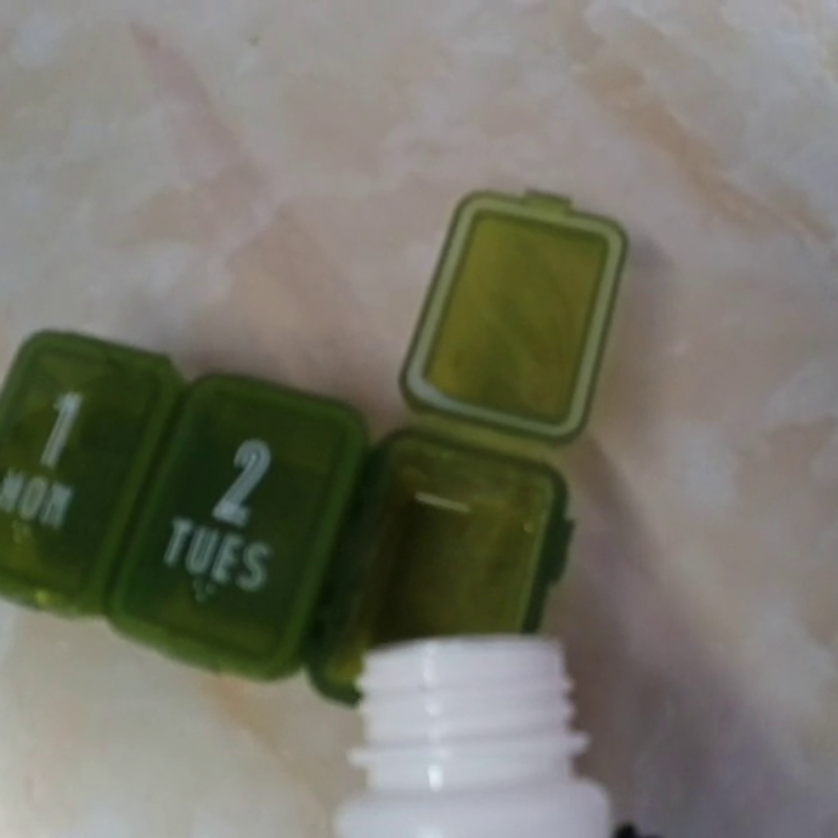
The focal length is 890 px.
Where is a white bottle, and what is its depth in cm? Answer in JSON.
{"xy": [468, 751], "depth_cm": 8.4}
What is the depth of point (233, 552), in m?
0.118
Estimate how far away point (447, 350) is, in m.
0.135
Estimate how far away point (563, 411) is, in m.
0.131
